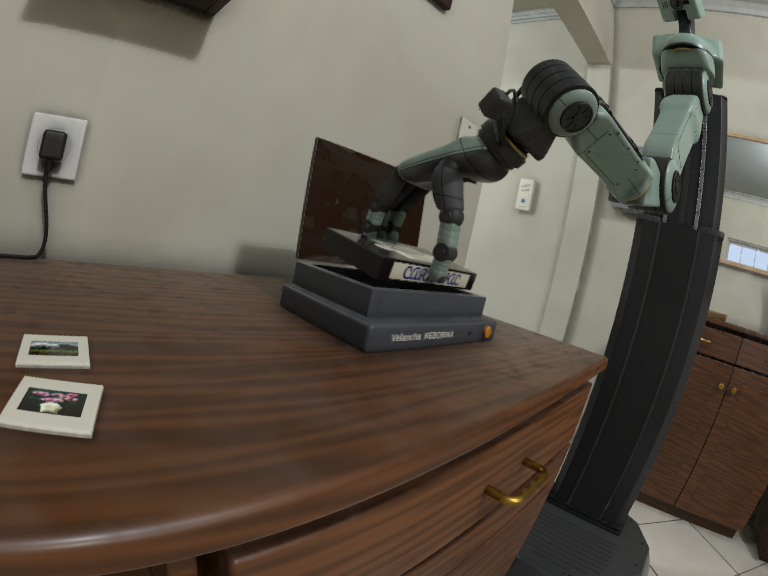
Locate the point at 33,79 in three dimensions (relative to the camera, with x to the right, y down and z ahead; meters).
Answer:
(-0.465, -0.277, 0.315)

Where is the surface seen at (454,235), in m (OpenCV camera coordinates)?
(0.078, -0.058, 0.424)

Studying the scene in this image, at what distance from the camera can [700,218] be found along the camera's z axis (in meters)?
0.766

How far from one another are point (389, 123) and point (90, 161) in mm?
579

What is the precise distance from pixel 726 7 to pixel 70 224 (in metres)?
3.005

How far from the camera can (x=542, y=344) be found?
22.94 inches

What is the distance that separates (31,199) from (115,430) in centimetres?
45.2

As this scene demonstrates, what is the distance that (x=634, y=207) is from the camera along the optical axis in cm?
57.8

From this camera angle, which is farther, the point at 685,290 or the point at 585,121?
the point at 685,290

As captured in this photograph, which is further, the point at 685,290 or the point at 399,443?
the point at 685,290

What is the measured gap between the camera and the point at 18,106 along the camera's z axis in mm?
312

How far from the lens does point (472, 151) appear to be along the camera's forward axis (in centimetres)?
40.0

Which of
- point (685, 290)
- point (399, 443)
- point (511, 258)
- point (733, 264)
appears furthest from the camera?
point (511, 258)

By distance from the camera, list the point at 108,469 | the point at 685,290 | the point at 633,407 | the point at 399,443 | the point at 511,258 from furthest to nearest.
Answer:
the point at 511,258, the point at 633,407, the point at 685,290, the point at 399,443, the point at 108,469

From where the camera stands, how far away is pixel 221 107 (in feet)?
1.735

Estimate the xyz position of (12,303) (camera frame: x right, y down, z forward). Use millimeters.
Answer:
(-315, 13, 225)

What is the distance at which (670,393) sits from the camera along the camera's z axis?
0.797 m

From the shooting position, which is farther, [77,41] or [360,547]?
[77,41]

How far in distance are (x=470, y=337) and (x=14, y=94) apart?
0.698 metres

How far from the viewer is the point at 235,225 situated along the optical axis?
0.604 meters

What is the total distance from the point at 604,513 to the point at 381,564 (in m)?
1.005

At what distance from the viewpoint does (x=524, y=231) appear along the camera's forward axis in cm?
224.6

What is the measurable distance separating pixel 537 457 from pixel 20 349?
0.537m
